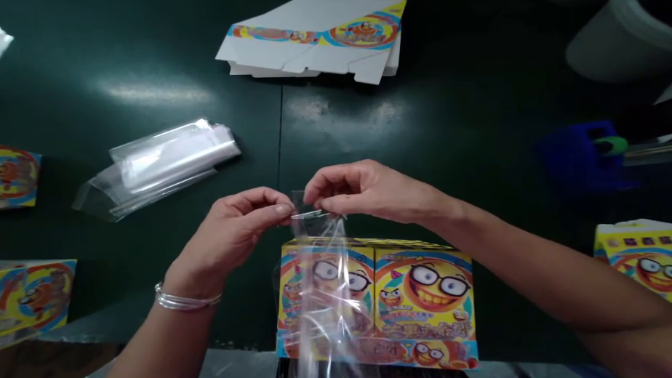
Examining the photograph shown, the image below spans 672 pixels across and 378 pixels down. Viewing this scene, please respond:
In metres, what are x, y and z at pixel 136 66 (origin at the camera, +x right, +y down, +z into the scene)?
(-0.449, -0.364, 0.474)

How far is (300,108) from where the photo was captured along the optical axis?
462mm

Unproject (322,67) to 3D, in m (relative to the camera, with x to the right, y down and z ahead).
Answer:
(-0.028, -0.318, 0.457)

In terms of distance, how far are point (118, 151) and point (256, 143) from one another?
0.275 meters

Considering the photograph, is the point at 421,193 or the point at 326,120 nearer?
the point at 421,193

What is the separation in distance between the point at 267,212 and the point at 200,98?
460mm

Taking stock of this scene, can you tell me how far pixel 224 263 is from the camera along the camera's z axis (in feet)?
0.599

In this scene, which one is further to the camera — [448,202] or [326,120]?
[326,120]

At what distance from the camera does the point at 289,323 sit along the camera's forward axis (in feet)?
0.779

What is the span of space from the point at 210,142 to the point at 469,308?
501mm

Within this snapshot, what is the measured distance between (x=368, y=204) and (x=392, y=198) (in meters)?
0.019

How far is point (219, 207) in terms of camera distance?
0.641ft

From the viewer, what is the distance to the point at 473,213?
196 mm

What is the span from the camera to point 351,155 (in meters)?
0.455

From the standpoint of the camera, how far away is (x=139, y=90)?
1.540 ft

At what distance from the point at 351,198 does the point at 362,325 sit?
182 mm

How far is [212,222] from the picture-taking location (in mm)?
185

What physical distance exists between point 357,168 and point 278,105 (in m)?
0.360

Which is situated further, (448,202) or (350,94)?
(350,94)

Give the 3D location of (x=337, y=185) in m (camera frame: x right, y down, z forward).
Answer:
(0.001, -0.005, 0.240)

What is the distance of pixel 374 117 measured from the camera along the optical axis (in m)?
0.465
